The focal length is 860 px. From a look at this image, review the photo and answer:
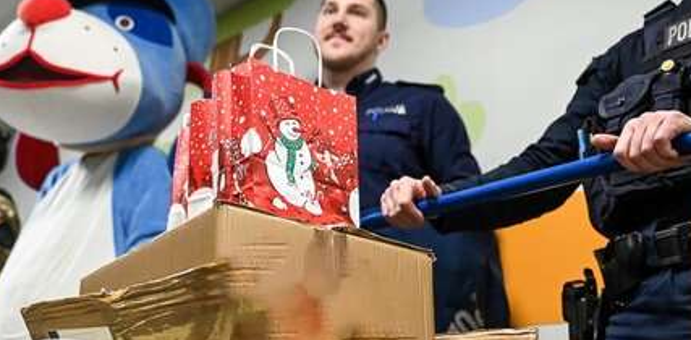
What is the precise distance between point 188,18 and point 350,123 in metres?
1.07

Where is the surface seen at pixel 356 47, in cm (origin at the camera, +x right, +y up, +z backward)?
(2, 27, -189)

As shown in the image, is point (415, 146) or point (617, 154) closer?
point (617, 154)

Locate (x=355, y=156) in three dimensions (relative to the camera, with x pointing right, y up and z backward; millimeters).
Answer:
(11, 18, -1100)

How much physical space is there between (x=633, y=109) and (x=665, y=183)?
126 millimetres

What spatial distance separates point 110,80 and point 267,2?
114cm

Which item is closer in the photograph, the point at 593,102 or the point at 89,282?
the point at 89,282

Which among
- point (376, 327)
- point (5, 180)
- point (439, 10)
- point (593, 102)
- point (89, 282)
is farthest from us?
point (5, 180)

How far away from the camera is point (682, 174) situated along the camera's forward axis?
110cm

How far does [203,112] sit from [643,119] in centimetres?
51

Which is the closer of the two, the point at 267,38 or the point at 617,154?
the point at 617,154

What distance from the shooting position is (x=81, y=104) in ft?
5.65

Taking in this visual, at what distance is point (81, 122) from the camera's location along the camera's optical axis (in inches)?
68.9

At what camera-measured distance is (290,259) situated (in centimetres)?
85

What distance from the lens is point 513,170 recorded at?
122cm

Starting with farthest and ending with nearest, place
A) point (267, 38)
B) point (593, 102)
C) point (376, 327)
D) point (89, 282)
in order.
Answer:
1. point (267, 38)
2. point (593, 102)
3. point (89, 282)
4. point (376, 327)

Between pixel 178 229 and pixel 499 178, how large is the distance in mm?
488

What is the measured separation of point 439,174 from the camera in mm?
1702

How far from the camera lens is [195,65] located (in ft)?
6.66

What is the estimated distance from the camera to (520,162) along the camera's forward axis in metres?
1.26

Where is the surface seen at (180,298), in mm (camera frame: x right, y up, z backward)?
(-156, -121, -803)

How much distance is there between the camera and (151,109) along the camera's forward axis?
1821 millimetres

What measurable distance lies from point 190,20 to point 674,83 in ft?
4.02
